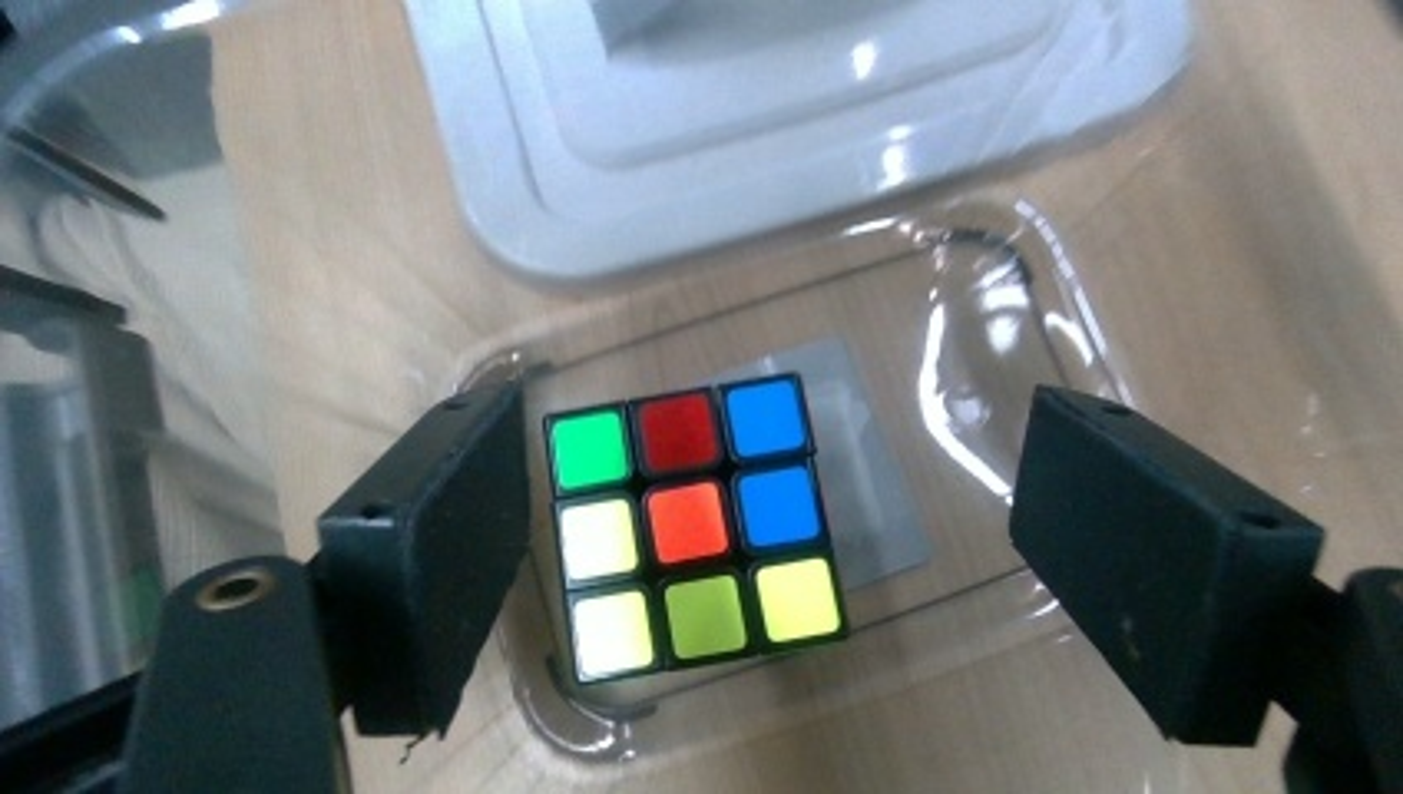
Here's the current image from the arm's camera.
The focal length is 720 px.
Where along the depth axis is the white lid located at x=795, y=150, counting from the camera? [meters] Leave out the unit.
0.229
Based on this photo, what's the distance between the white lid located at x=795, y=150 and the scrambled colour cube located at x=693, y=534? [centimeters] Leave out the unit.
13.8
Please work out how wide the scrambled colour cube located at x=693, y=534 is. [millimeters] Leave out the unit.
55
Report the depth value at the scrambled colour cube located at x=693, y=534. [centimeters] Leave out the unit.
14.7
